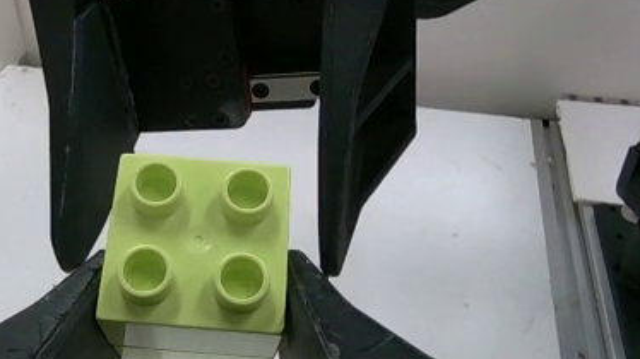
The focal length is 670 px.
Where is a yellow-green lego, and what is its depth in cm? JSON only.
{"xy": [192, 288], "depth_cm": 11.2}
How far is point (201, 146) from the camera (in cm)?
78.1
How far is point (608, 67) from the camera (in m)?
0.778
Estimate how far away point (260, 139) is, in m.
0.787
